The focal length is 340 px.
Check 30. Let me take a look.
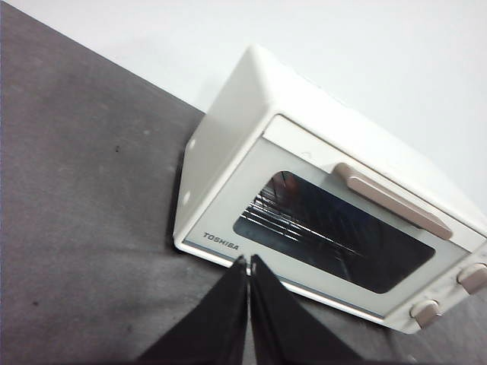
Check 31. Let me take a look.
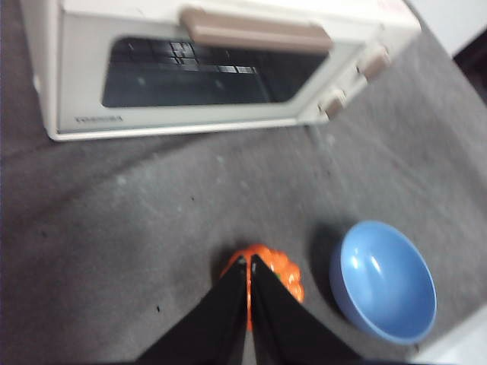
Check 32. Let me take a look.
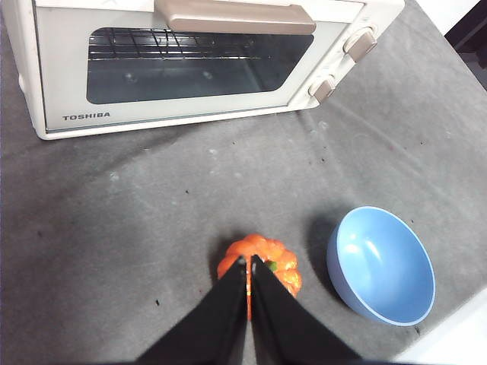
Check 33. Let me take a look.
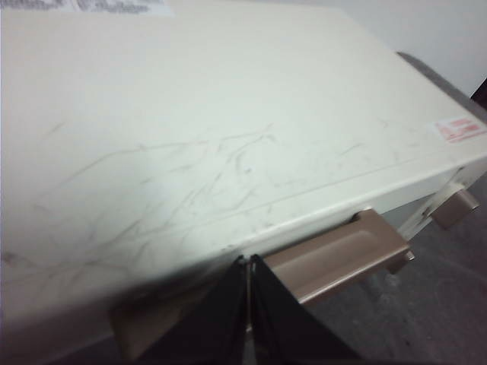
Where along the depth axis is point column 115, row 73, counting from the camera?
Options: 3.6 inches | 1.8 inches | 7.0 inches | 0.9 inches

7.0 inches

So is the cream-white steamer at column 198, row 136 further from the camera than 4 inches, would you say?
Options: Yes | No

Yes

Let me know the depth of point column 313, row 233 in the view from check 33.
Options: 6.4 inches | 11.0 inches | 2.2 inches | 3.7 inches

6.4 inches

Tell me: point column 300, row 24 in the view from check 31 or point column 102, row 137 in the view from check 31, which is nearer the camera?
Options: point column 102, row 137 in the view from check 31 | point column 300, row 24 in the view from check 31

point column 300, row 24 in the view from check 31

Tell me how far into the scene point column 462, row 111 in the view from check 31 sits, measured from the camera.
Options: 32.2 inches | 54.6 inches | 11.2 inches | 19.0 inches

32.2 inches

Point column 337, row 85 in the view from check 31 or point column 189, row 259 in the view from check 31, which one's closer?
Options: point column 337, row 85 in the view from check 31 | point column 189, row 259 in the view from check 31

point column 189, row 259 in the view from check 31

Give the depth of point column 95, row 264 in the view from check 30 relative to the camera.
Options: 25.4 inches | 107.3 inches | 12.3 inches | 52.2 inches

12.3 inches

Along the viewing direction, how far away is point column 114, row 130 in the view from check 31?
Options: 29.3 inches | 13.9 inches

13.9 inches

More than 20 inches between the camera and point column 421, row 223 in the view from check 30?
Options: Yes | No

No

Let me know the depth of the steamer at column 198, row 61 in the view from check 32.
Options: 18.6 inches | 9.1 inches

18.6 inches

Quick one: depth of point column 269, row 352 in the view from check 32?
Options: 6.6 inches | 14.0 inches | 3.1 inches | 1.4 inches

3.1 inches

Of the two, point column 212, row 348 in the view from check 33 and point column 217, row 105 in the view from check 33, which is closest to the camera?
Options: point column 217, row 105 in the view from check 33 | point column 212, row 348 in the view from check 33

point column 212, row 348 in the view from check 33

